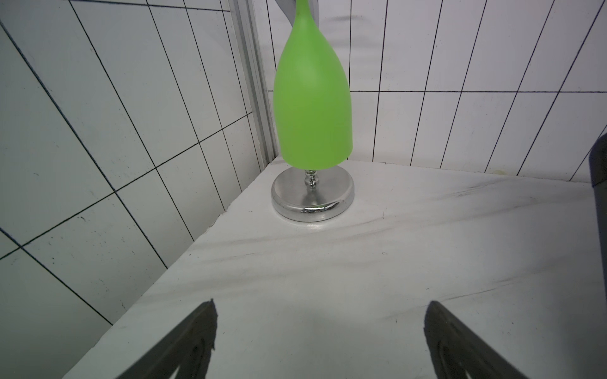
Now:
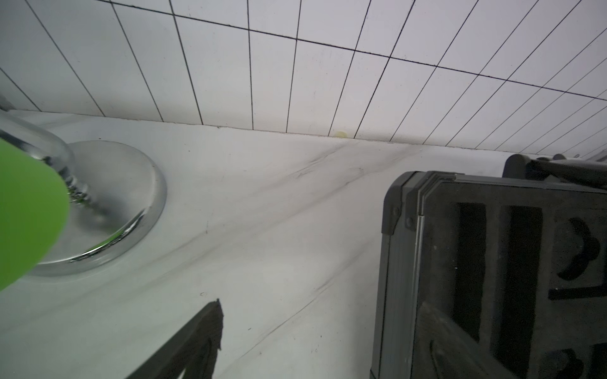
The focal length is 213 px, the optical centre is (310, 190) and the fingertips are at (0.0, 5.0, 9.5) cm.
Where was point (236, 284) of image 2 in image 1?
[411, 254]
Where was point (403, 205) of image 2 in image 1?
out of view
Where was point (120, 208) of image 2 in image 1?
[330, 194]
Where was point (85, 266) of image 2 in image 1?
[310, 219]
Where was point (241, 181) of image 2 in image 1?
[406, 193]
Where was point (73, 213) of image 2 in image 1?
[305, 193]
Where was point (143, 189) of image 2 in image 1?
[345, 185]
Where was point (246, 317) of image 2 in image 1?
[423, 280]
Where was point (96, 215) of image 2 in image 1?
[313, 199]
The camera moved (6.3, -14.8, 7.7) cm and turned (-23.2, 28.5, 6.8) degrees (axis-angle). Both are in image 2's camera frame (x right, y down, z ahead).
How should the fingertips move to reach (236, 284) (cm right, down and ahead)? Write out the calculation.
Same point in image 1: (411, 254)
Lens distortion: small
Corrected for the turn = (411, 254) rotated by (23.2, -28.5, -6.8) degrees = (297, 158)
Shift in y = 158 - 284 = -126 px
Pixels from centre = 158 - 190 = -32 px
Depth = (focal length * move down - pixels from centre * move ahead) / shift = (213 * (-14.8) - (-32) * 7.7) / (-126) = (-3152.4 - (-246.4)) / (-126) = -2906 / (-126) = 23.1 cm
Right of the camera: about -8.0 cm
Down from the camera: about 9.6 cm
Offset = (right, down, depth) - fingertips = (-8.0, 9.6, 23.1) - (0.0, 5.0, 9.5) = (-8.0, 4.6, 13.6) cm
Between the fingers? no
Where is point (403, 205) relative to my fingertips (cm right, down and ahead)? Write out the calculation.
Same point in image 1: out of view, so can't triangulate
Estimated depth: about 15.1 cm
Right of the camera = (x - centre x) * depth / focal length = (403 - 310) * 15.1 / 213 = 6.6 cm
Down from the camera = (y - centre y) * depth / focal length = (205 - 190) * 15.1 / 213 = 1.1 cm
Offset = (right, down, depth) - fingertips = (6.6, 1.1, 15.1) - (0.0, 5.0, 9.5) = (6.6, -3.9, 5.6) cm
Between the fingers? no
